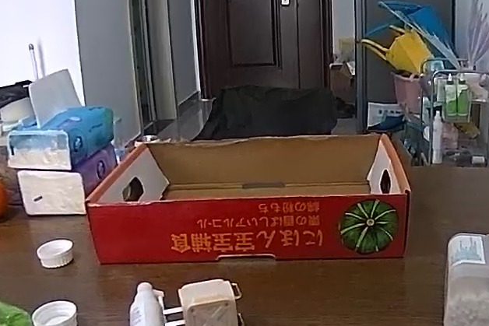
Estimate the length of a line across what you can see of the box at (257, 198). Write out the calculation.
Actual span: about 33.0 cm
Edge pixels: (84, 203), (409, 195)
Span in pixels = sqrt((409 - 84)^2 + (203 - 195)^2) = 325 px
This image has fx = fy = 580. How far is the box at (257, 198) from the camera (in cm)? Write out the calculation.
Distance from the camera = focal length * actual span / span in pixels = 580 * 33.0 / 325 = 58.9 cm
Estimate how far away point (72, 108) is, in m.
0.747
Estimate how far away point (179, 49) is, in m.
4.363
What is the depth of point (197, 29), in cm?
473.7
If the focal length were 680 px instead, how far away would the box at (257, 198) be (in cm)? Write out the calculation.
Distance from the camera = focal length * actual span / span in pixels = 680 * 33.0 / 325 = 69.0 cm
